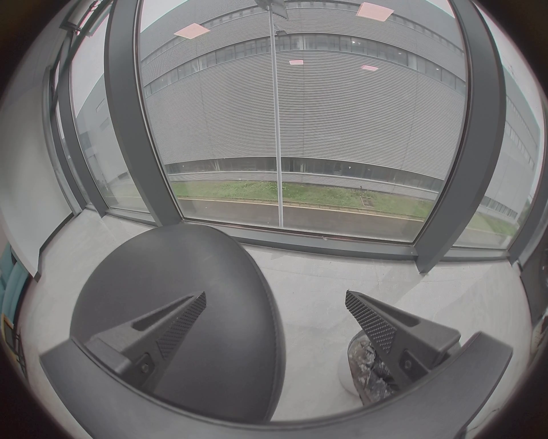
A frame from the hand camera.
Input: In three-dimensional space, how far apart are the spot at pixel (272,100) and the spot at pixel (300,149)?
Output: Approximately 20.5 cm.
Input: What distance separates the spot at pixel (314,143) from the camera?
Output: Depth: 49.6 cm.
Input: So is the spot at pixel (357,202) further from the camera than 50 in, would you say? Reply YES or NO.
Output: NO
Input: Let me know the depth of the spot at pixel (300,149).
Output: It's roughly 52.1 cm from the lens.
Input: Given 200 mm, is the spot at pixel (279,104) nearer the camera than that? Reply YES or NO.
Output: NO
